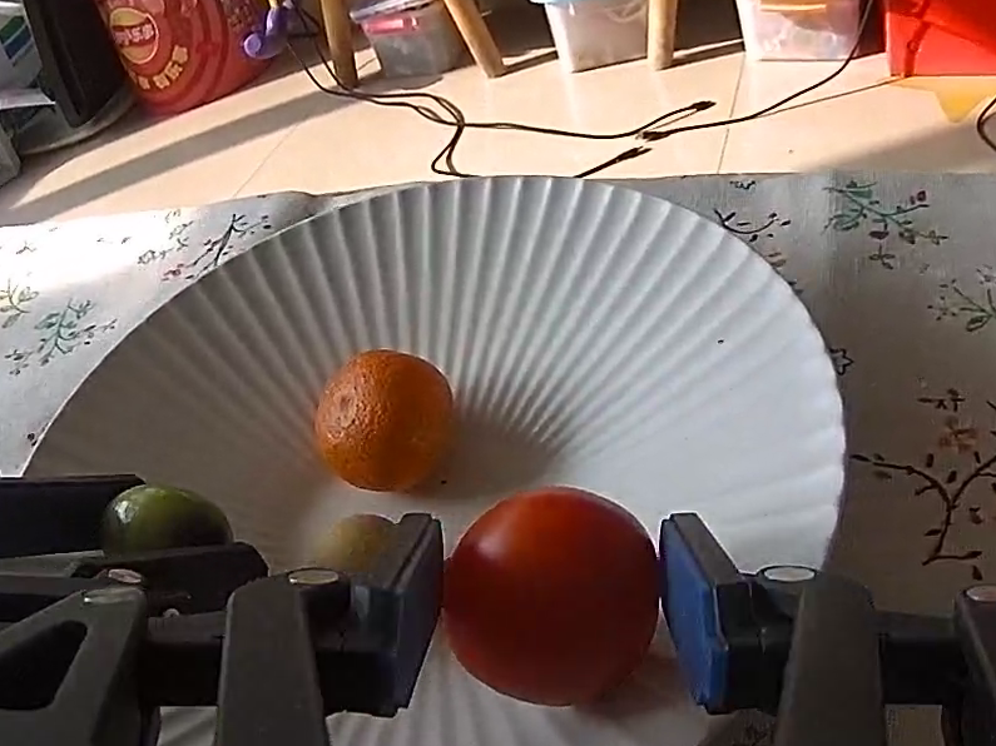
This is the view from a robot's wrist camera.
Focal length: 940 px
If this photo were rotated 180 degrees, which side of the green fruit at pixel <166, 518> would the orange at pixel <383, 418> be on: right or left?
A) left B) right
A)
Moving from the green fruit at pixel <166, 518> to the orange at pixel <383, 418>, does the horizontal pixel coordinate increase?
A) yes B) no
A)
